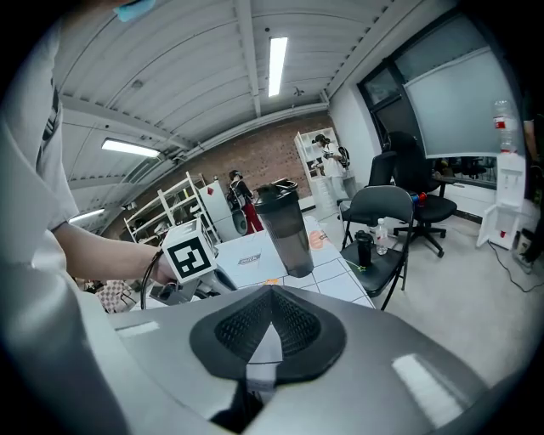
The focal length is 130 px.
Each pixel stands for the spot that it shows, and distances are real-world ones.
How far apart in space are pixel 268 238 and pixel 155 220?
4148mm

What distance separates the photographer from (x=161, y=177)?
9.796ft

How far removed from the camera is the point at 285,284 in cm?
27.7

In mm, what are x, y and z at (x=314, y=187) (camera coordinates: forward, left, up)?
(2948, -1015, 795)

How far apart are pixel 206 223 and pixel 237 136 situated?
7.863 ft

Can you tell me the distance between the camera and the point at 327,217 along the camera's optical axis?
8.492ft

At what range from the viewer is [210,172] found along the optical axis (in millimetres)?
3170

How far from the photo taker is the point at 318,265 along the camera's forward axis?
0.294 meters

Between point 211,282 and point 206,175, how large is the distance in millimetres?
3681

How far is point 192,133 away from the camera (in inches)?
96.66

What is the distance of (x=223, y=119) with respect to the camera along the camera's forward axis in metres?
2.484

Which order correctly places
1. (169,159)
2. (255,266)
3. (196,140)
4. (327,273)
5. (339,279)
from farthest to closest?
1. (196,140)
2. (169,159)
3. (255,266)
4. (327,273)
5. (339,279)

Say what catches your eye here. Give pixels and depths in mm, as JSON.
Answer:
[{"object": "office chair", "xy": [388, 213], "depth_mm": 635}]

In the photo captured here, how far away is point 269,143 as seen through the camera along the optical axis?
3041 millimetres

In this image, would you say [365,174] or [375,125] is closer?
[375,125]

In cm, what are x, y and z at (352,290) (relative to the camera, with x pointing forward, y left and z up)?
(19.1, -14.3, -12.6)

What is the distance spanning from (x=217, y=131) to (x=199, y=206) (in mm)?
2070

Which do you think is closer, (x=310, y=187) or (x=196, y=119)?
(x=196, y=119)
